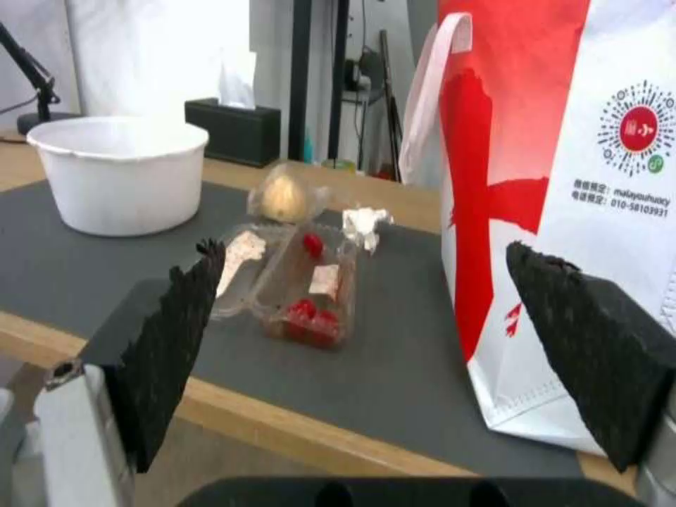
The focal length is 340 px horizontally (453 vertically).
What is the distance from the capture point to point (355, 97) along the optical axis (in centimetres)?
194.9

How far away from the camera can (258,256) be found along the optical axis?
45.2cm

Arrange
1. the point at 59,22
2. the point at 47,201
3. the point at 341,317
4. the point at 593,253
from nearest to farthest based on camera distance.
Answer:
the point at 593,253
the point at 341,317
the point at 47,201
the point at 59,22

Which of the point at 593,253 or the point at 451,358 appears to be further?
the point at 451,358

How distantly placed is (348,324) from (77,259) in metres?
0.35

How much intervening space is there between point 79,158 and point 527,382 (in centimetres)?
51.5

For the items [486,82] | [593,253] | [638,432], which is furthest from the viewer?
[486,82]

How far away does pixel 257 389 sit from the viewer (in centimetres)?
30.6

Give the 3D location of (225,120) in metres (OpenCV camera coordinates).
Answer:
(-0.269, -0.240, 0.813)

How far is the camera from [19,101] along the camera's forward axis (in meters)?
0.90

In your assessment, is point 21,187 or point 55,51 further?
point 55,51

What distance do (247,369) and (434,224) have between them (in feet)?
1.54

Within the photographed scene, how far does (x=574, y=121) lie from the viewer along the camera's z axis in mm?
233

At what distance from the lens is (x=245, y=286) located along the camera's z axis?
409mm

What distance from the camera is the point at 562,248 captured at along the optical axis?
9.74 inches

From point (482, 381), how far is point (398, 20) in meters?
2.78

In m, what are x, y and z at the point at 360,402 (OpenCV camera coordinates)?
(0.020, 0.100, 0.308)

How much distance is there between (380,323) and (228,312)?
6.63 inches

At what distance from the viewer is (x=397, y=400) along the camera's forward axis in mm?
314

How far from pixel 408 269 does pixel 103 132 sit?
1.762ft

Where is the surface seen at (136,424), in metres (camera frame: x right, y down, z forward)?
(-0.044, 0.028, 0.074)

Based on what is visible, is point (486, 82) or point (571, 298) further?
point (486, 82)

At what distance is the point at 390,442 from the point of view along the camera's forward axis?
11.06 inches
